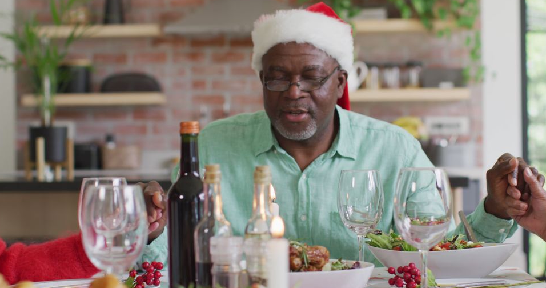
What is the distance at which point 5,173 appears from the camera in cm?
428

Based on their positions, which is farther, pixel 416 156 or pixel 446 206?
pixel 416 156

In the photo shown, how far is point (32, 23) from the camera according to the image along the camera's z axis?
166 inches

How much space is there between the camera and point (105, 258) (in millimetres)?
783

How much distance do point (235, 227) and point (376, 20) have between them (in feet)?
8.90

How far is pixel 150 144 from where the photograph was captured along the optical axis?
4.42 metres

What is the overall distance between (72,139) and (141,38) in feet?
2.66

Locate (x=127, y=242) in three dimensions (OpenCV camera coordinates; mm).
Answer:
(-174, 117, 790)

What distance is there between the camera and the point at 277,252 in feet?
2.09

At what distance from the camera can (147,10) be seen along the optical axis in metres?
4.41

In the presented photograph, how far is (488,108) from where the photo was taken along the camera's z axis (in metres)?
4.17

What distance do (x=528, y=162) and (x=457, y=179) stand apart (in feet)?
5.72

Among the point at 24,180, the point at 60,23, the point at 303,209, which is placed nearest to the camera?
the point at 303,209

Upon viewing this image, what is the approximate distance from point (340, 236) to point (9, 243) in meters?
1.29

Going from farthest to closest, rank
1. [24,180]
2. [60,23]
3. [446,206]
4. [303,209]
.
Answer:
[60,23] → [24,180] → [303,209] → [446,206]

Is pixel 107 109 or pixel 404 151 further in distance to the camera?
pixel 107 109

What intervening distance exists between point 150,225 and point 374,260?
54cm

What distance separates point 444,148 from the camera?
393cm

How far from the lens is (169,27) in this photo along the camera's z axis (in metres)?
4.04

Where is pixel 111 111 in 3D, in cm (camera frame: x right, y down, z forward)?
(-109, -22, 447)

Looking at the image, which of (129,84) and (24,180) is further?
(129,84)

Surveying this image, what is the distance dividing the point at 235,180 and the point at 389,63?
8.86ft

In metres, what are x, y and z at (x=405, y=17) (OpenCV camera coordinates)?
(0.81, -0.77, 4.03)
